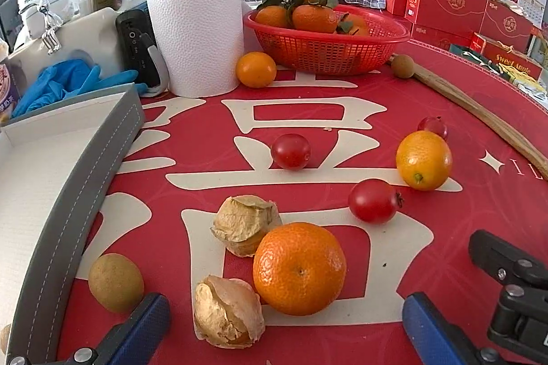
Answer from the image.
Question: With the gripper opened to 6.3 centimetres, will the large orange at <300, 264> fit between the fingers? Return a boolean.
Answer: True

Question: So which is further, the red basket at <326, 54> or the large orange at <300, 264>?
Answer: The red basket

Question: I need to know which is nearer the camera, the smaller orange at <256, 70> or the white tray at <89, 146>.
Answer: The white tray

